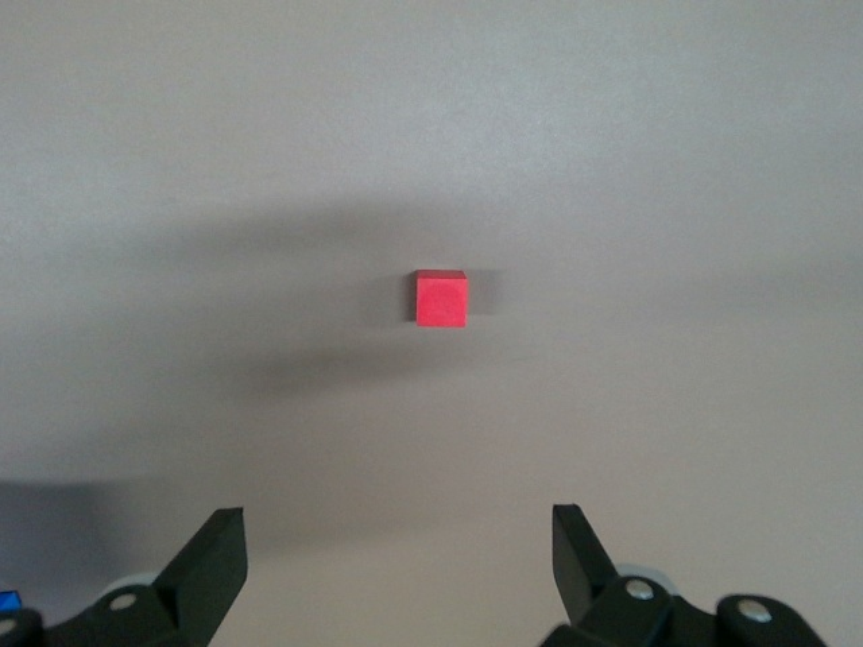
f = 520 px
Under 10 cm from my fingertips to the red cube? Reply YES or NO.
NO
